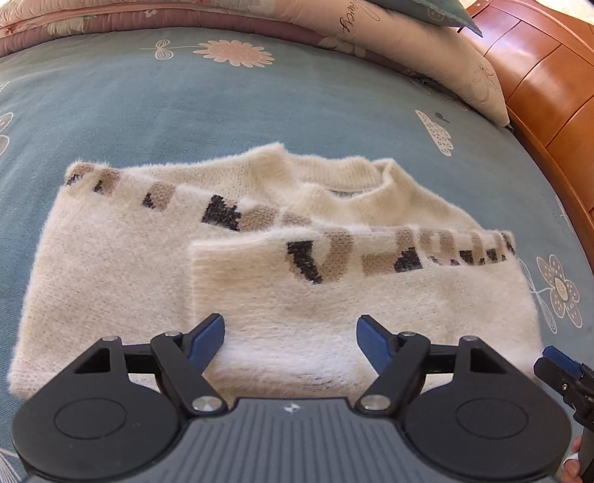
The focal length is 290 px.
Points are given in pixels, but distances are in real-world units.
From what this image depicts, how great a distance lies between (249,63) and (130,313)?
1.439ft

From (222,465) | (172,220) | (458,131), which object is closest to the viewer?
(222,465)

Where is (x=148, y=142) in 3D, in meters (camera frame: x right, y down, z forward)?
(-0.148, -0.101, 0.250)

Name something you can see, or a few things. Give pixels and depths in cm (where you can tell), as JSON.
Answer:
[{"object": "cream sweater", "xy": [256, 284], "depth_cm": 17.7}, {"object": "headboard", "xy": [544, 88]}, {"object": "bed", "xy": [179, 107], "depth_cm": 29.4}]

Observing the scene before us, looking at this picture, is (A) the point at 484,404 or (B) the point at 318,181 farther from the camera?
(B) the point at 318,181

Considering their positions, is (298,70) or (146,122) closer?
(146,122)

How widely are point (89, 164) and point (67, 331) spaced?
0.452 ft

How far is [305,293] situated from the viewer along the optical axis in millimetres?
186

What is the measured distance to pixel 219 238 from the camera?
0.631ft

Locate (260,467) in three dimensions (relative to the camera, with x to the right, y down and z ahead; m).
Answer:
(-0.007, 0.042, 0.041)

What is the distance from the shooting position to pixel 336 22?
49.0 cm

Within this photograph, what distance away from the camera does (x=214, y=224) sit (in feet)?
0.645

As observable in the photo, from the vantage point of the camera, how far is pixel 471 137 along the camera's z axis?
0.515 m

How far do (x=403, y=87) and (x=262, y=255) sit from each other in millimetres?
573

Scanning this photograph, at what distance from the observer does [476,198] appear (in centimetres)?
36.2

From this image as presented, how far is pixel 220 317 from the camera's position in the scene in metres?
0.130

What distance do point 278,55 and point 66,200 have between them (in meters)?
0.467

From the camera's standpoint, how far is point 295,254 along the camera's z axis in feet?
0.631
